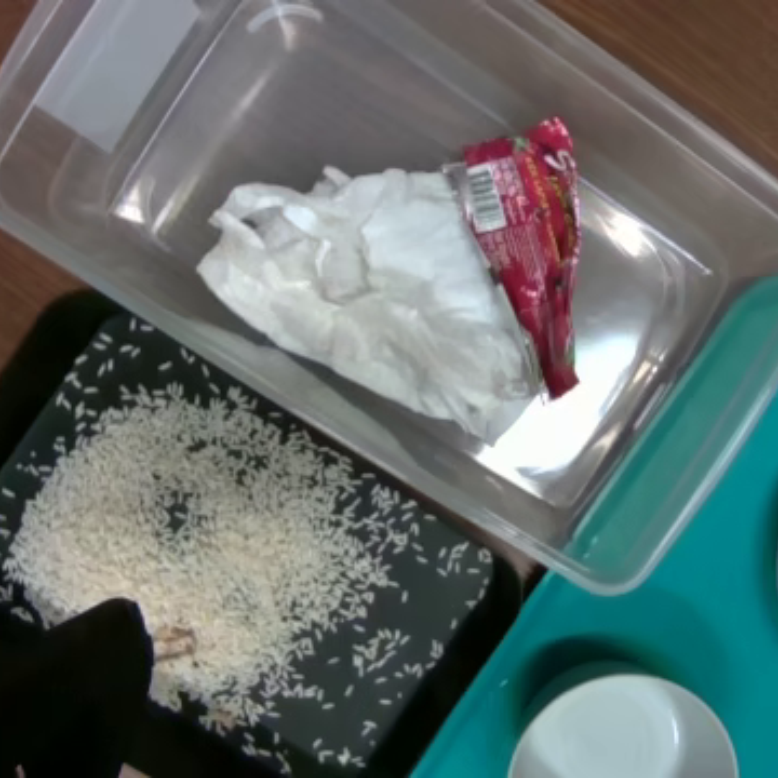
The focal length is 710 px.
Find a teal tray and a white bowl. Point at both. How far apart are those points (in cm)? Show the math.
Teal tray: pixel (694, 625), depth ≈ 40.2 cm
White bowl: pixel (627, 727), depth ≈ 39.6 cm
Gap in the image plane ≈ 6.8 cm
Depth gap = 40.2 - 39.6 = 0.6 cm
Total distance = √(gap in the image plane² + depth gap²) = √(6.8² + 0.6²) = 6.8 cm
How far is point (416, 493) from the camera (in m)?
0.382
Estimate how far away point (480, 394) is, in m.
0.351
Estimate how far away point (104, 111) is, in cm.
31.4
